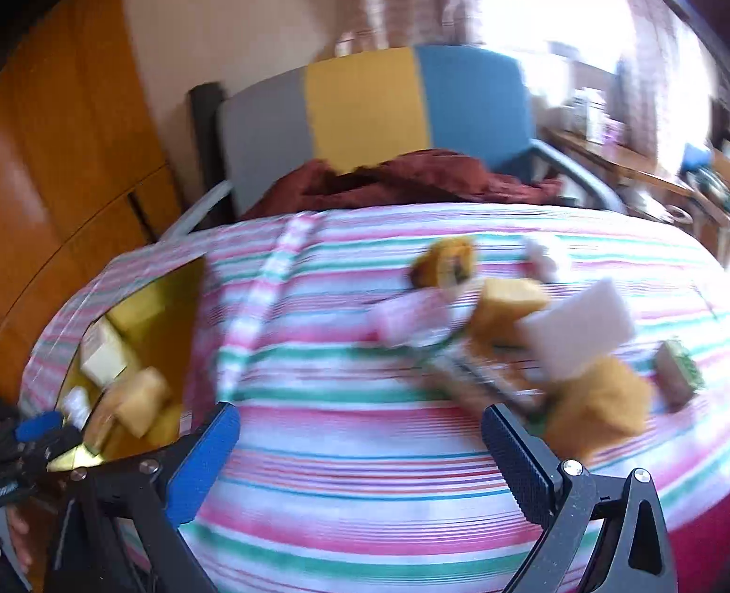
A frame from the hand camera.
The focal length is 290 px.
the surface at [389, 133] depth (m) = 0.848
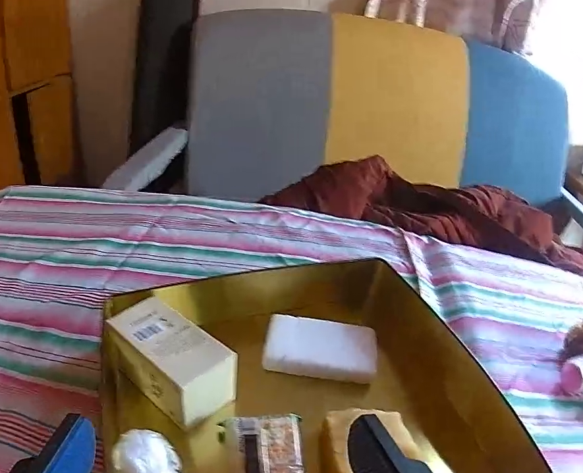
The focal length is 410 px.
the surface at [271, 151] depth (m) = 1.085
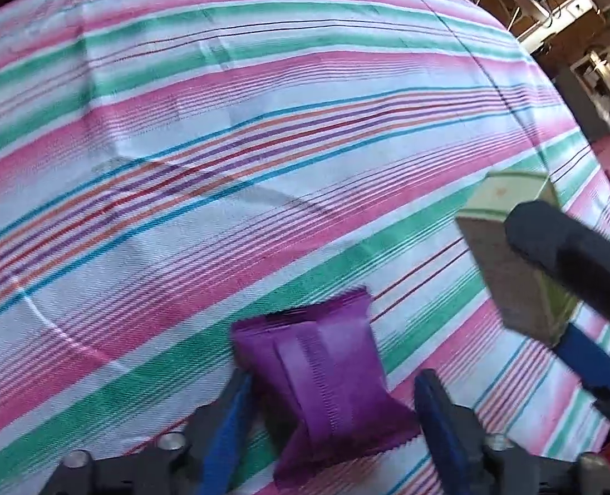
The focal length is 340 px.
the surface at [531, 294] depth (m) = 0.088
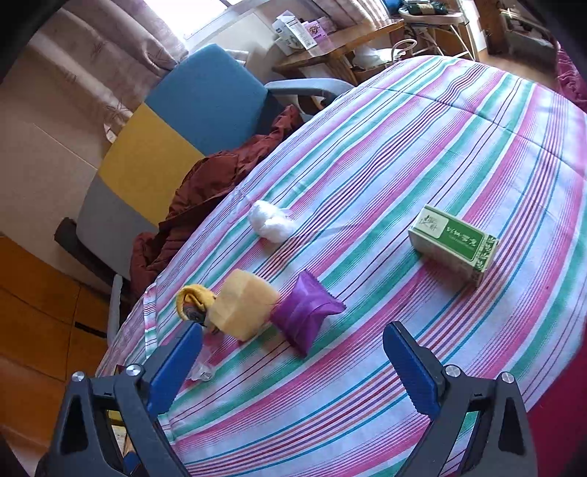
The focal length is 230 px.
the surface at [338, 218] depth (m) = 0.248
